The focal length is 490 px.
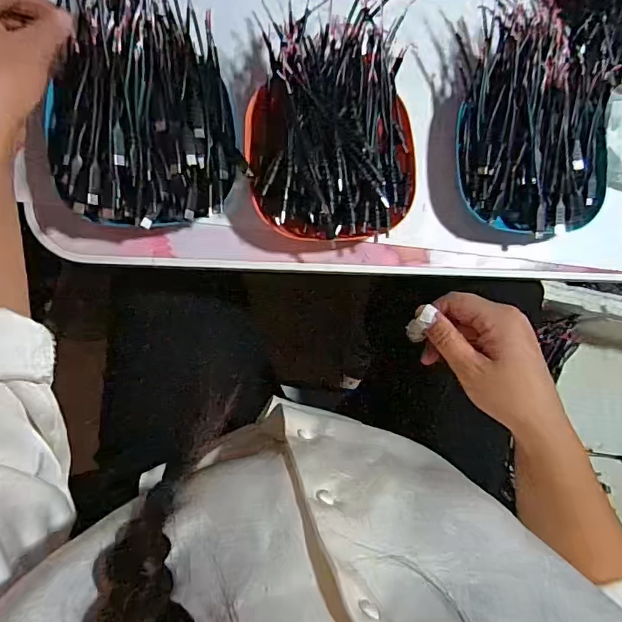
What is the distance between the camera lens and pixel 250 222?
16.57 inches

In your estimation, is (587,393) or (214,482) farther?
(587,393)

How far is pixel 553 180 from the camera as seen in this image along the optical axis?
1.357 ft

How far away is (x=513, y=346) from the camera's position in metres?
0.34

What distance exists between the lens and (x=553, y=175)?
0.41 meters

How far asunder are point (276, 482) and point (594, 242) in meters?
0.42

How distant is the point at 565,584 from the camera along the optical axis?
274 mm

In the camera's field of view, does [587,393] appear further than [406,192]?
Yes

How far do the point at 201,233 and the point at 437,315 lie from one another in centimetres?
20.6

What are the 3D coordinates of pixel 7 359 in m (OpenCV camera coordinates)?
(-0.183, 0.029, 0.310)

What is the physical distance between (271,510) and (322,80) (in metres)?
0.31

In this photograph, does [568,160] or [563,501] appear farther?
[568,160]

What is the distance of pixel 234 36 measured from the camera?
0.43 m

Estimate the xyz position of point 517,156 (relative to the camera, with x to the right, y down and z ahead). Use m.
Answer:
(0.176, -0.131, 0.408)

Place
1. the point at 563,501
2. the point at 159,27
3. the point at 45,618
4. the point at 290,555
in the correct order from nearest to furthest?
1. the point at 45,618
2. the point at 290,555
3. the point at 563,501
4. the point at 159,27

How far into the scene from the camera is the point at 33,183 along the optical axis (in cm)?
40.7

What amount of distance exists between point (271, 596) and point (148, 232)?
29.5 centimetres

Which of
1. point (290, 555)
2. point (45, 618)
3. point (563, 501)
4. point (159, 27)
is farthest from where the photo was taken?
point (159, 27)

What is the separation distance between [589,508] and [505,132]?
0.30 m

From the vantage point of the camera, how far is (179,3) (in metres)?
0.38

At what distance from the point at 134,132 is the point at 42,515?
10.40 inches

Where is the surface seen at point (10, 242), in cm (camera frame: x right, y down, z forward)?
(-19.3, -4.4, 33.1)

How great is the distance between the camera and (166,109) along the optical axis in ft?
1.24
